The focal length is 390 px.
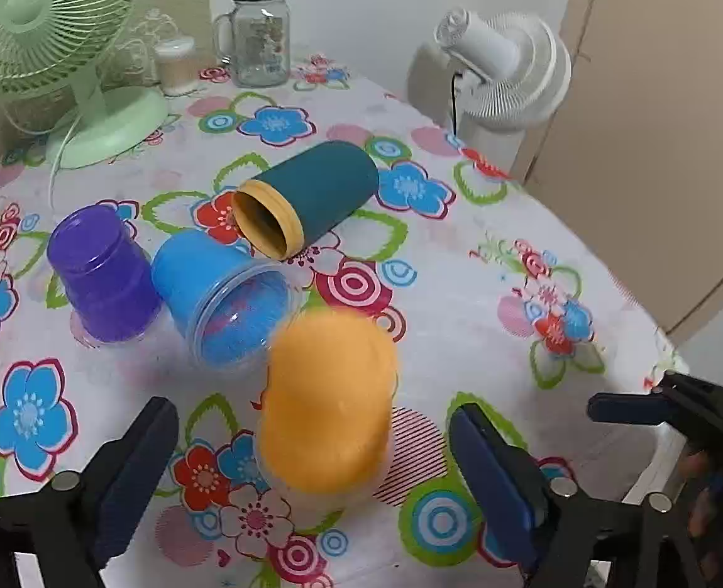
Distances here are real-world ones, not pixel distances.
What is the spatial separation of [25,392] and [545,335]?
0.395 metres

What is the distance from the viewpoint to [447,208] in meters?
0.345

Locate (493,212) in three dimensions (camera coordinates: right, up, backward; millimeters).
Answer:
(128, 77, -351)

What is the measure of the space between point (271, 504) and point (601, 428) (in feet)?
0.774

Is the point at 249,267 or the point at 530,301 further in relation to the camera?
the point at 530,301

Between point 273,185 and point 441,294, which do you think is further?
point 441,294

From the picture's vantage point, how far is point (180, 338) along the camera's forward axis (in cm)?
24.0

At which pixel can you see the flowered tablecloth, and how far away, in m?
(495, 335), 0.272 m

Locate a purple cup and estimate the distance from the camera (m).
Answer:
(98, 272), 0.181 m

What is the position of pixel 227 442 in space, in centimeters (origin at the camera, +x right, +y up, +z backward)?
(-7.7, -8.8, -20.6)

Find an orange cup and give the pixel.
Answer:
[328, 402]

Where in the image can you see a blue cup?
[220, 298]

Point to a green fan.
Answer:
[35,8]

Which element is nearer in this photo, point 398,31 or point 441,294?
point 441,294

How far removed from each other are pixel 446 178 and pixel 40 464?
423 millimetres

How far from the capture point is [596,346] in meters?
0.278

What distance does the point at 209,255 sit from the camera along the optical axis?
0.671 ft

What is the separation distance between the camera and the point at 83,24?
206mm

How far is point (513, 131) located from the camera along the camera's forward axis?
697mm

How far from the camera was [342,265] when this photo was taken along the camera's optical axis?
29.1cm

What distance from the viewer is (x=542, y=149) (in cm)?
118.7

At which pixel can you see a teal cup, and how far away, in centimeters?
[309, 197], 26.1 centimeters

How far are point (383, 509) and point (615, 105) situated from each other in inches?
48.11
